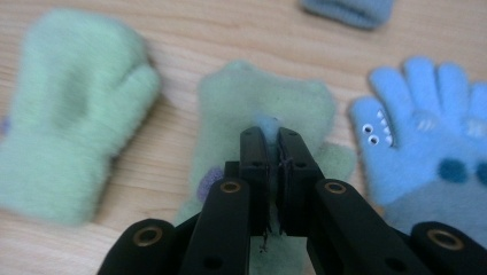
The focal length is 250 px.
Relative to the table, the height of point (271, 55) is 0.0 cm.
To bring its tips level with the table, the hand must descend 2.8 cm.
